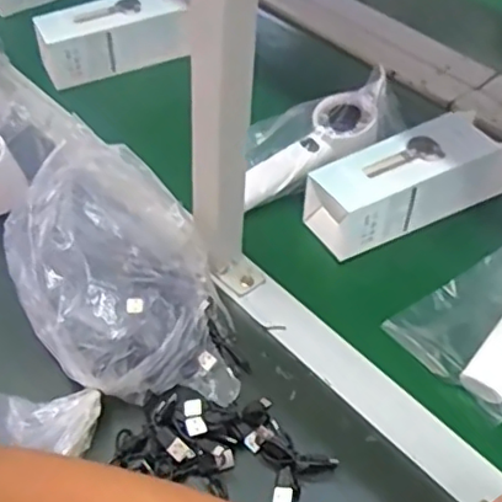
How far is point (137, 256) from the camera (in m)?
0.480
